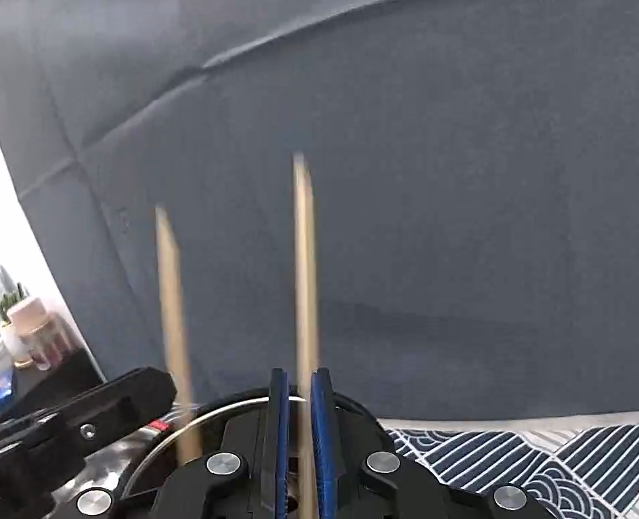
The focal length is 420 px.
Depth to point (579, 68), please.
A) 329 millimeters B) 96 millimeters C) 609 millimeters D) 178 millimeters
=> D) 178 millimeters
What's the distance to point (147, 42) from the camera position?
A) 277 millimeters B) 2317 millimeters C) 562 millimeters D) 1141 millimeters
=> A) 277 millimeters
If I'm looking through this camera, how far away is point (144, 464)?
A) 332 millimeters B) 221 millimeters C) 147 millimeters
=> C) 147 millimeters
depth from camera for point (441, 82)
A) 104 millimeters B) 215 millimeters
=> B) 215 millimeters
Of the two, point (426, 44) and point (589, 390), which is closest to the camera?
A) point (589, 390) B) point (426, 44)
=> B) point (426, 44)
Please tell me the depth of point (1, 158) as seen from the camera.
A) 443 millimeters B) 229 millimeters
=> A) 443 millimeters
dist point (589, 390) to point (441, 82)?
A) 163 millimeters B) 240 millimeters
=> B) 240 millimeters
